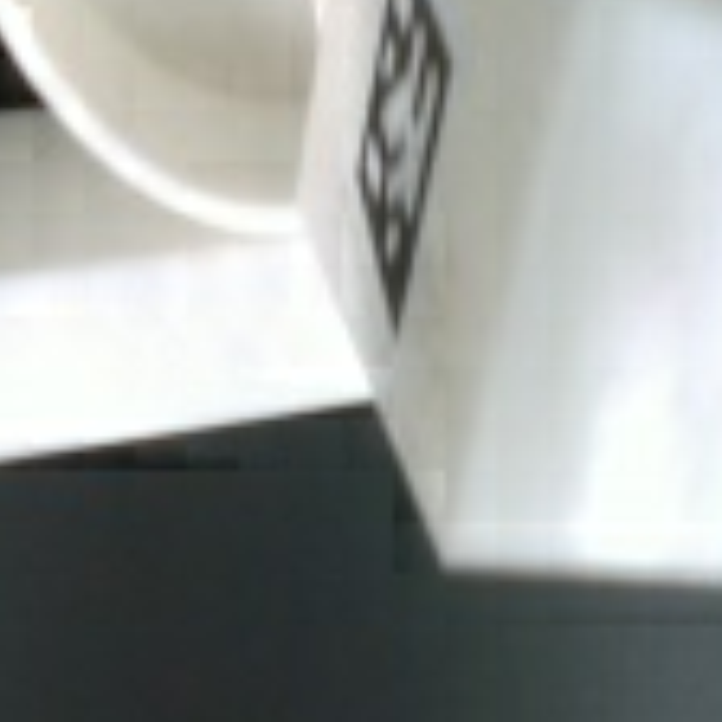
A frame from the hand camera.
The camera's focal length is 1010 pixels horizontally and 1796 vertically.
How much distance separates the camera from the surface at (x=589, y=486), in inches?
3.8 in or so.
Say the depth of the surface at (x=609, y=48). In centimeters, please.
Somewhere near 8.1 cm.
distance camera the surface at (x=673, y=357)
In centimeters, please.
It's roughly 9.4 cm from the lens.
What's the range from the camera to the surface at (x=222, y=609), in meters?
I'd say 0.227 m.
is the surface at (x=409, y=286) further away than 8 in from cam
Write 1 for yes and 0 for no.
0
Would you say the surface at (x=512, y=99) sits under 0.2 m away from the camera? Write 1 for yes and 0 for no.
1
